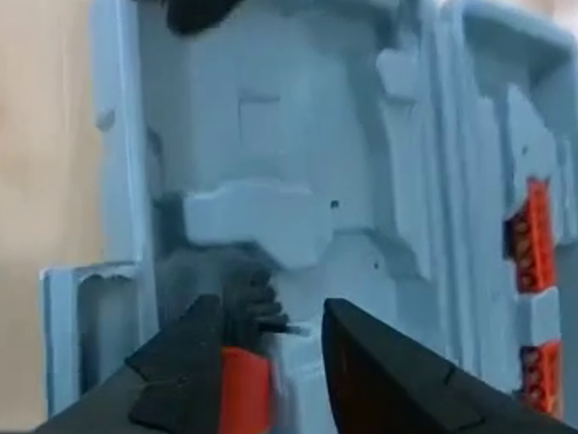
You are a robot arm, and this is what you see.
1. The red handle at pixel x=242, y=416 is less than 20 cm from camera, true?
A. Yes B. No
A.
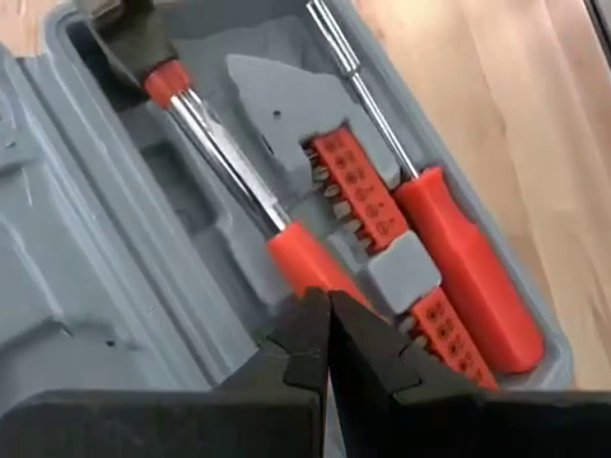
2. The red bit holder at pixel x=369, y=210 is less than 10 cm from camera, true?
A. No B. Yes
A.
